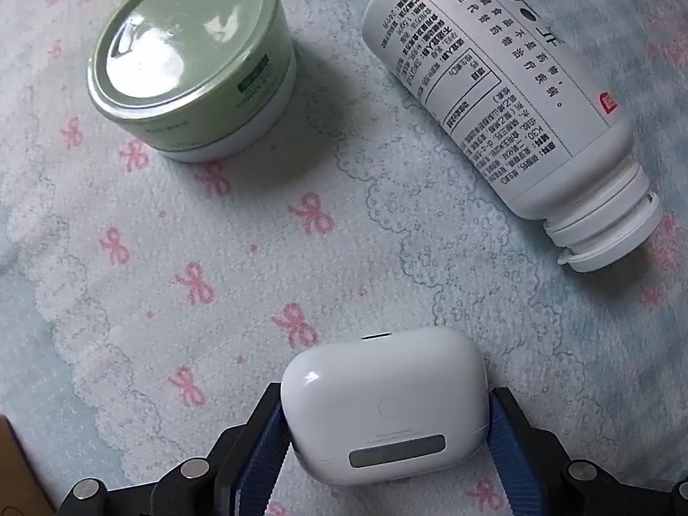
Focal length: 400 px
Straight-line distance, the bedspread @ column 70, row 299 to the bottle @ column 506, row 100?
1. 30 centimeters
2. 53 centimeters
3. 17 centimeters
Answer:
3
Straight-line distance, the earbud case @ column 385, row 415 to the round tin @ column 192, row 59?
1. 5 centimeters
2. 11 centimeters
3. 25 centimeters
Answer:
2
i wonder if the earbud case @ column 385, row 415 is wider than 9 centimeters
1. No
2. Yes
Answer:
1
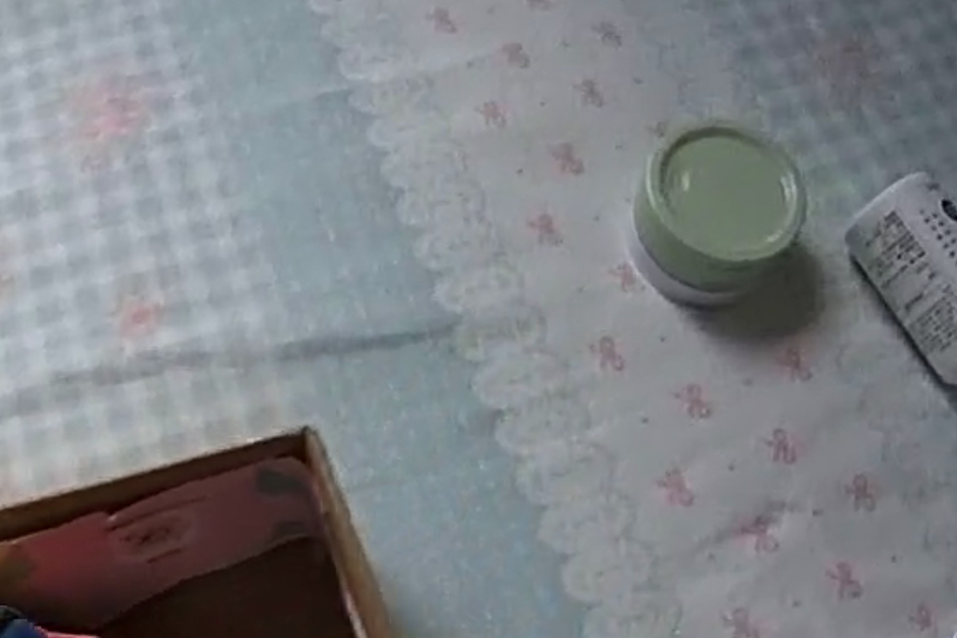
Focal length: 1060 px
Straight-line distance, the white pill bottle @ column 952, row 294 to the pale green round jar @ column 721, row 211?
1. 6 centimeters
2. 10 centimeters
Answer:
2
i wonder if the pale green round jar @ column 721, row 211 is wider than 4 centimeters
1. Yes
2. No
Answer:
1
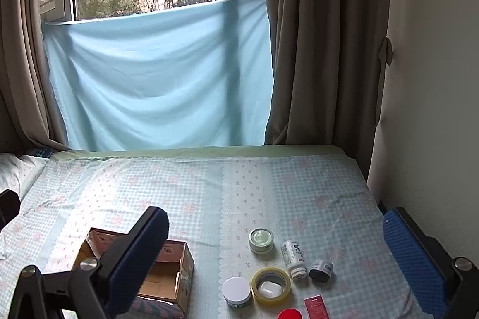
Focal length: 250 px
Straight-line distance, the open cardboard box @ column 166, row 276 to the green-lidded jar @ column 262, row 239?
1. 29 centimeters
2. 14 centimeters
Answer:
1
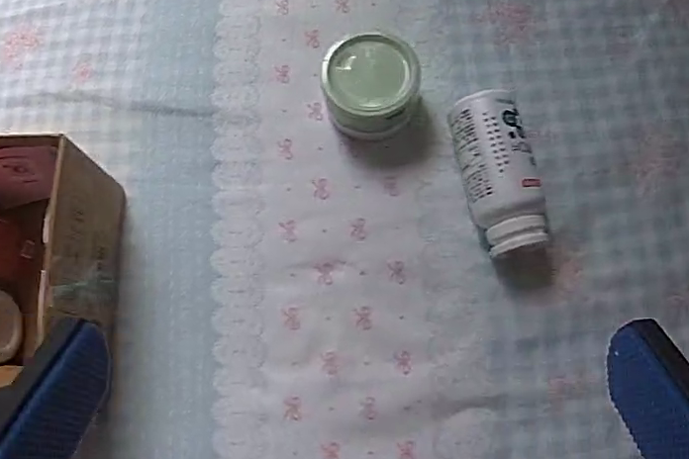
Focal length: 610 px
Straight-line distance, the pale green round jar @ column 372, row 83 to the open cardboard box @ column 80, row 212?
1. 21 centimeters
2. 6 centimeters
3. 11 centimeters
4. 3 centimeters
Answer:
1
